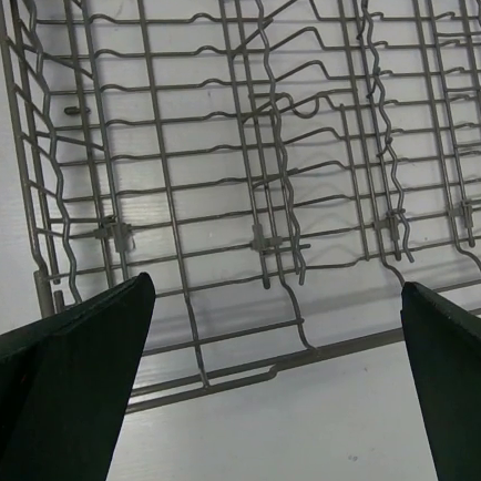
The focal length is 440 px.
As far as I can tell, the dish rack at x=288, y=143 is 40cm from the camera.
